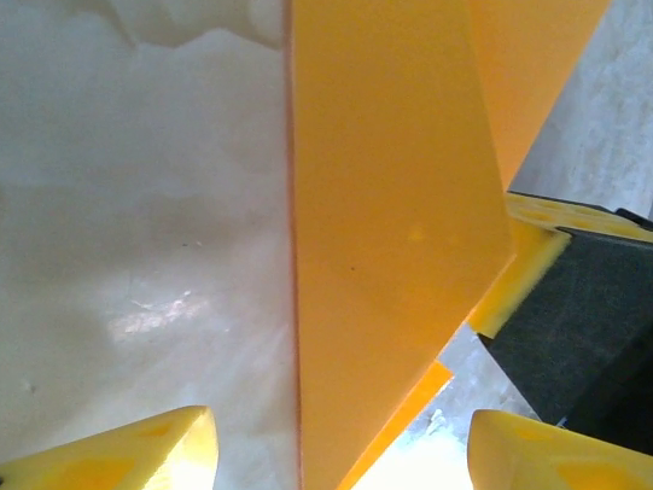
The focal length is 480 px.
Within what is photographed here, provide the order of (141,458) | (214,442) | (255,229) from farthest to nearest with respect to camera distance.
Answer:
1. (255,229)
2. (214,442)
3. (141,458)

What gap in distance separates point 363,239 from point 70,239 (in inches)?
2.48

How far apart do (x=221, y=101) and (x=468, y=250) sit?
6.6 cm

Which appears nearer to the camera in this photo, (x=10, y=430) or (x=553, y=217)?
(x=10, y=430)

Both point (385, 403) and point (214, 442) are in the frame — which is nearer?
point (214, 442)

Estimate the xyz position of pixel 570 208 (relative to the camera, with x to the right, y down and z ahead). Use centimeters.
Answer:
(7.6, -1.1, 14.6)

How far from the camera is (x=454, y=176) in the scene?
108 millimetres

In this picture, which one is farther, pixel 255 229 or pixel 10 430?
pixel 255 229

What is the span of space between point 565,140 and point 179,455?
267 mm

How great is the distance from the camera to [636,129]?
38.8 centimetres

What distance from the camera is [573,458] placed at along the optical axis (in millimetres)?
69

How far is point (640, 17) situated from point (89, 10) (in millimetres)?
360

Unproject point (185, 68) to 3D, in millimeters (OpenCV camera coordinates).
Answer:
(-28, -35, 96)

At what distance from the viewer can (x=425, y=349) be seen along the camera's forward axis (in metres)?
0.118

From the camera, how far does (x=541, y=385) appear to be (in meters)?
0.123

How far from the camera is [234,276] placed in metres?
0.118

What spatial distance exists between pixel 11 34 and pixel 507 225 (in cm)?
10.4

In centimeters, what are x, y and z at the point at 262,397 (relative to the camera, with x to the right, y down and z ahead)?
(-1.8, 4.4, 13.7)

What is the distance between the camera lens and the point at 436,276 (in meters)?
0.114

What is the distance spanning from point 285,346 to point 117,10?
0.092 m

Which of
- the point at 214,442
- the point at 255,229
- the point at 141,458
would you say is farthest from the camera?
the point at 255,229

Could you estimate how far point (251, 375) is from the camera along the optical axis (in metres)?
0.131

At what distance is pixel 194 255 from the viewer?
108 millimetres
